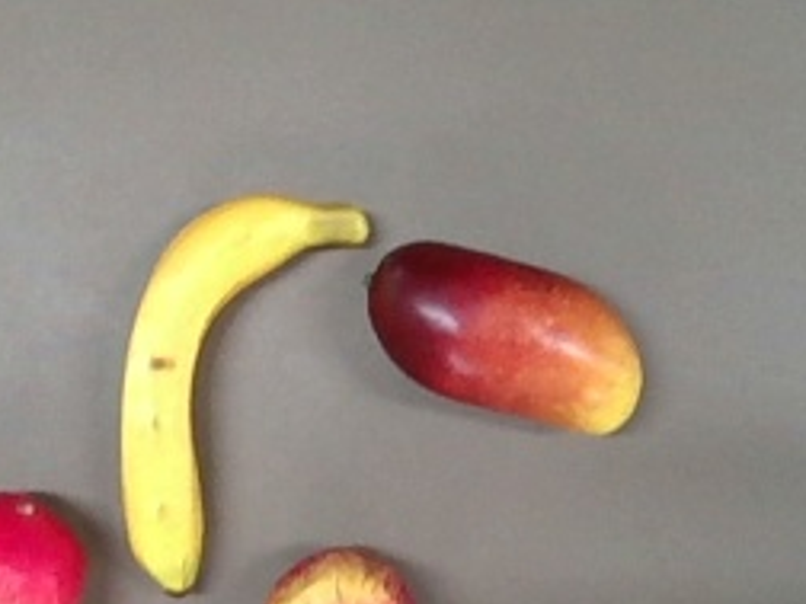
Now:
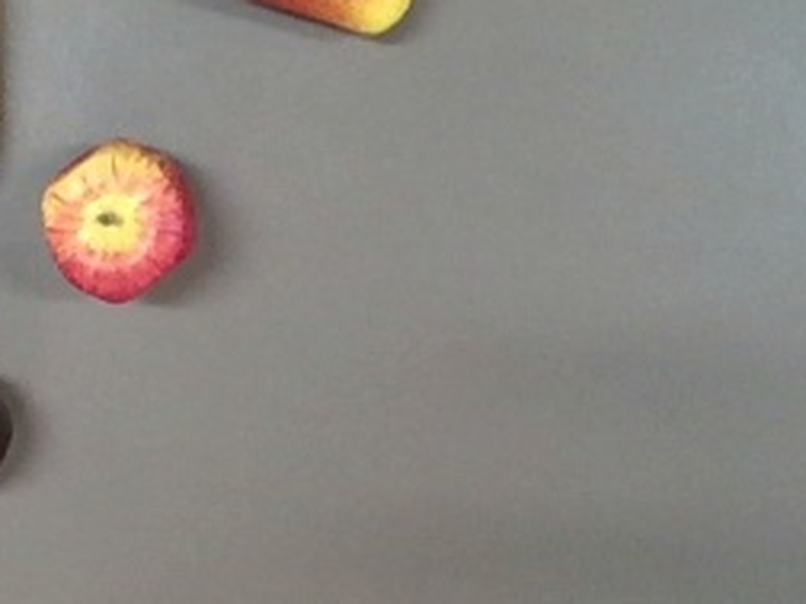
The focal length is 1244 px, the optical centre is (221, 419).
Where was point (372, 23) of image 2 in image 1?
[598, 427]
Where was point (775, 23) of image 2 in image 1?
out of view
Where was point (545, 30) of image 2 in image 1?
[782, 414]
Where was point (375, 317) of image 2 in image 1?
out of view
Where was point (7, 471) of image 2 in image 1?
out of view
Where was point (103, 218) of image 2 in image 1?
out of view
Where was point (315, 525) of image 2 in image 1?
out of view
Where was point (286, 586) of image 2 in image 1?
out of view
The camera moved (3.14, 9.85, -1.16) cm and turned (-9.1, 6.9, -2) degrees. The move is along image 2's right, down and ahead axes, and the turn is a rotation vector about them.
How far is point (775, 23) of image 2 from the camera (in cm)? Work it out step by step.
Same point in image 1: out of view, so can't triangulate
Depth by eye ≈ 56.9 cm
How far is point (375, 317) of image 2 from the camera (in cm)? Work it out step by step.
Same point in image 1: out of view, so can't triangulate
Depth by eye ≈ 60.1 cm
